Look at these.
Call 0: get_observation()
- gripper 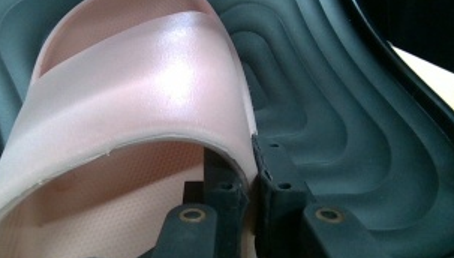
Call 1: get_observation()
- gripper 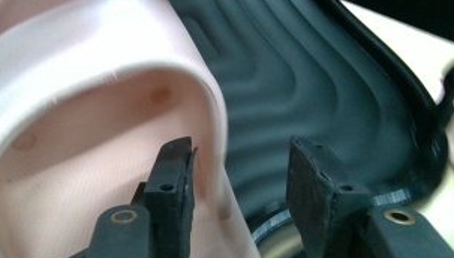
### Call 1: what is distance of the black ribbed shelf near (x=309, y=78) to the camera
approximately 0.23 m

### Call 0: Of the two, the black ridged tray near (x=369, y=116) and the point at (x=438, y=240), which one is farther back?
the black ridged tray near (x=369, y=116)

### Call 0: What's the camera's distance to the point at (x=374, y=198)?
approximately 0.19 m

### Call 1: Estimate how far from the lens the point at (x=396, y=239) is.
approximately 0.06 m

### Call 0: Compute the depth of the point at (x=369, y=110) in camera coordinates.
approximately 0.23 m

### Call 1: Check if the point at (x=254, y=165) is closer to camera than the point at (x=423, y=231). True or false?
false

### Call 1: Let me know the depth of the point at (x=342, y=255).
approximately 0.08 m

